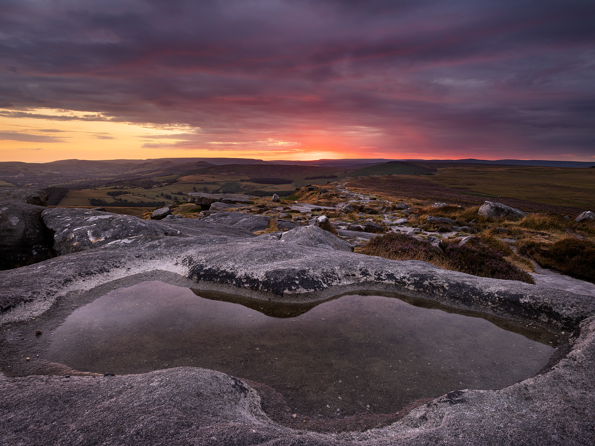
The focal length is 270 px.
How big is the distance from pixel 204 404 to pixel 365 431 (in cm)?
268

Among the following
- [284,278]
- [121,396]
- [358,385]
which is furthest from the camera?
[284,278]

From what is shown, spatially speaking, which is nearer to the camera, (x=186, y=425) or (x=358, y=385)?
(x=186, y=425)

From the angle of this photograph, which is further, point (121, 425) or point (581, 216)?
point (581, 216)

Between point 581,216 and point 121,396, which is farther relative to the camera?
point 581,216

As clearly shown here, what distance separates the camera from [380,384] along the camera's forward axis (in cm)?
574

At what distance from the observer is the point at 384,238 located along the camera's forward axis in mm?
18943

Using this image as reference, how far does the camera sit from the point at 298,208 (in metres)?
46.2

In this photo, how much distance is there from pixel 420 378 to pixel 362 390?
1.35 m

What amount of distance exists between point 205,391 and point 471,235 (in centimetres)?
2509

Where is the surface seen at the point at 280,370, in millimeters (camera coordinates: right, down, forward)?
(-393, 3284, 6069)

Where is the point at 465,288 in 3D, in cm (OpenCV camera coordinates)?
(565, 224, 955)

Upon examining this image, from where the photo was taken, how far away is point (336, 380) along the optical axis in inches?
229

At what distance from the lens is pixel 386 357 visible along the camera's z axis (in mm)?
6574

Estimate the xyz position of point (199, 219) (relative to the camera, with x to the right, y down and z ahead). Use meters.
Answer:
(-10.14, -0.32, 27.78)

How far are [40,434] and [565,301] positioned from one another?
1202 centimetres

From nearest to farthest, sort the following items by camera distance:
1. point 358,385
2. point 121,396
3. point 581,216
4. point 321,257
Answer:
point 121,396, point 358,385, point 321,257, point 581,216

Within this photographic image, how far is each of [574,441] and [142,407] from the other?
623 cm

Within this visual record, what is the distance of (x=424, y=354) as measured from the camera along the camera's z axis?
6.73m

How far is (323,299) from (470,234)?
2152 centimetres

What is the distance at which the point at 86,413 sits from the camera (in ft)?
13.1

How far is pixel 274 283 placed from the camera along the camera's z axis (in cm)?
968

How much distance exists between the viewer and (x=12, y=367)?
18.7 feet
